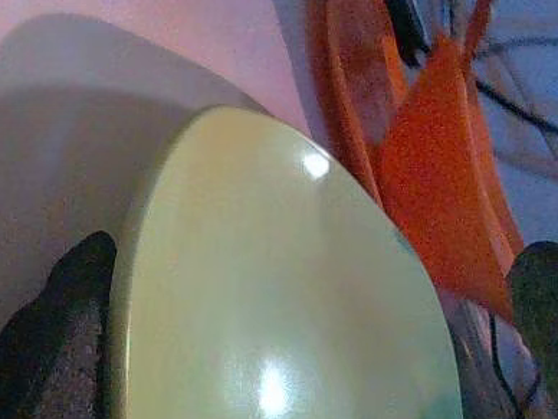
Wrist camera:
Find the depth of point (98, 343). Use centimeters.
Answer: 7.6 cm
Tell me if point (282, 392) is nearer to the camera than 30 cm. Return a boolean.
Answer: True
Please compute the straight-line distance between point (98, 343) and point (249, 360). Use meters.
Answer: 0.049 m
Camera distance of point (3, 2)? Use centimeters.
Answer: 10.2 cm
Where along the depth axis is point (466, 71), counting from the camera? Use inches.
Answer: 10.4 in
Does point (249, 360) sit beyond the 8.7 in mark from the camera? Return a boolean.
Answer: False
